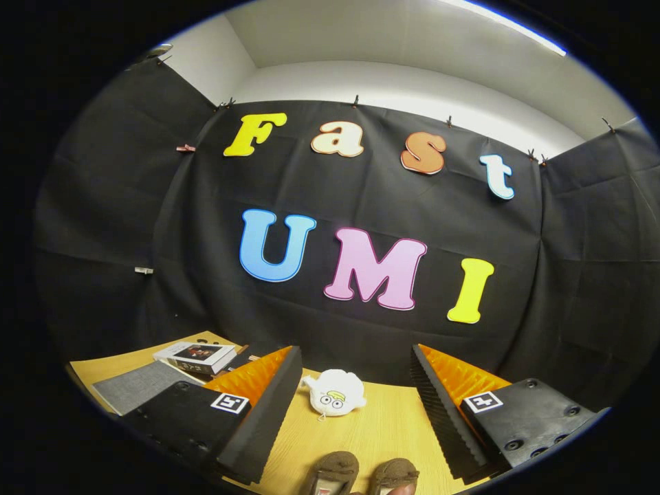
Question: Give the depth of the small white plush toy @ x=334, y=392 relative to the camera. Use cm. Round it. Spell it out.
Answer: Forty-seven centimetres

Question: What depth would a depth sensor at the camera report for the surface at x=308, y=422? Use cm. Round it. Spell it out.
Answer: Forty-one centimetres

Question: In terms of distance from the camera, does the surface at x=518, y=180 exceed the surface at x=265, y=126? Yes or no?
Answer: No

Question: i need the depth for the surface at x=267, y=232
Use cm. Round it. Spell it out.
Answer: Ninety-four centimetres

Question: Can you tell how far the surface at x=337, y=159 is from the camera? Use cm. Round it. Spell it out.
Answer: Ninety-five centimetres

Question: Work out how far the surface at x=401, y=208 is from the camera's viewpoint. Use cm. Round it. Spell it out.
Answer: Eighty-eight centimetres

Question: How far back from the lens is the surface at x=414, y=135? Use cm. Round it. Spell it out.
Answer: Ninety-three centimetres

